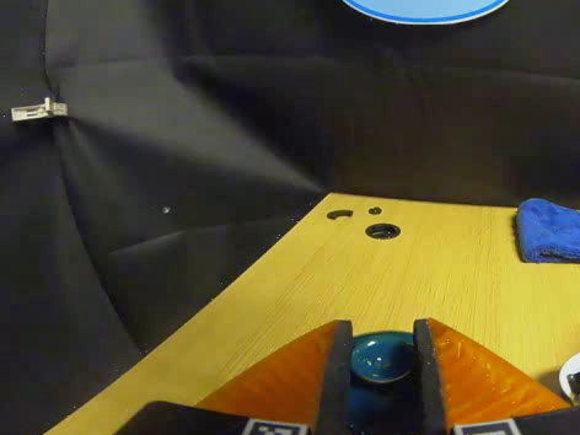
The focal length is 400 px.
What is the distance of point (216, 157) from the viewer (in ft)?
2.410

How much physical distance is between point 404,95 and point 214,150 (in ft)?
1.191

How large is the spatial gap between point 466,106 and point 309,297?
39.7 cm

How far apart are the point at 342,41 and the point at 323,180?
325 millimetres

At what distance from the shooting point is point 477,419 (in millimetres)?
78

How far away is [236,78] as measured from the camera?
2.102ft

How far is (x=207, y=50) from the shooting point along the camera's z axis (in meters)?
0.620

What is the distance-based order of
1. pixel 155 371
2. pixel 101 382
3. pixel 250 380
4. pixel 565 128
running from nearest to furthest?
pixel 250 380
pixel 155 371
pixel 565 128
pixel 101 382

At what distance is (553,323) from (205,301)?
0.671 m

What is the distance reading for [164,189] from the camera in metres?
0.721

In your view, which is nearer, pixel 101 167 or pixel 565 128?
pixel 565 128

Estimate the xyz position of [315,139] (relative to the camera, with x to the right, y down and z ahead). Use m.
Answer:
(0.043, -0.158, 0.701)

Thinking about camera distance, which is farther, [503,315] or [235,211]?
[235,211]

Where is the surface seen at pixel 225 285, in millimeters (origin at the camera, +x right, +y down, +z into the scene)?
(-144, 170, 854)

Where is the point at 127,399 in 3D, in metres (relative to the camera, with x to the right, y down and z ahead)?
(-0.162, 0.199, 0.314)

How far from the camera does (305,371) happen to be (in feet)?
0.380

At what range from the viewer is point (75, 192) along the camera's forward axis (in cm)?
60.5

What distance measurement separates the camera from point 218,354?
38.8 cm

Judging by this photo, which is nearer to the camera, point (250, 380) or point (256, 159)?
point (250, 380)

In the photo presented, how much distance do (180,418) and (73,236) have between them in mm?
620

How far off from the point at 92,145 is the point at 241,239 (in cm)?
36.6

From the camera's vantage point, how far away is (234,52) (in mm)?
608

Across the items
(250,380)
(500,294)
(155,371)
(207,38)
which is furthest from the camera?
(207,38)
